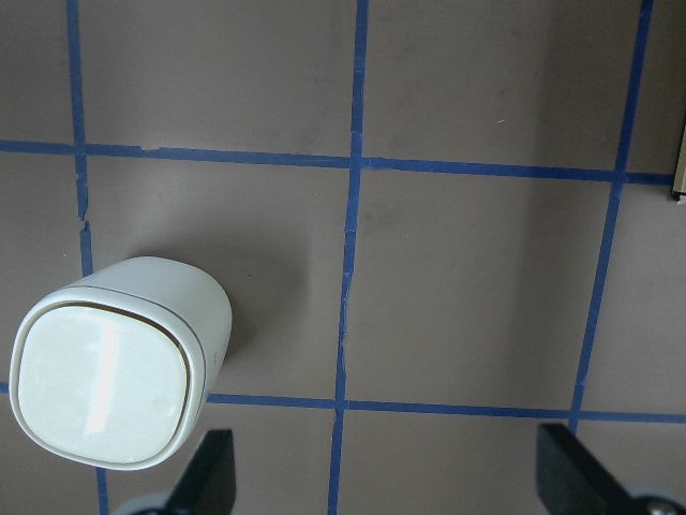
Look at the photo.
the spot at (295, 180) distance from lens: 0.443m.
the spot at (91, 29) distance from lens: 0.411m.
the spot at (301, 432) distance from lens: 0.503m.
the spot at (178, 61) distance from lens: 0.419m.
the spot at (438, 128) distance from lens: 0.433m.
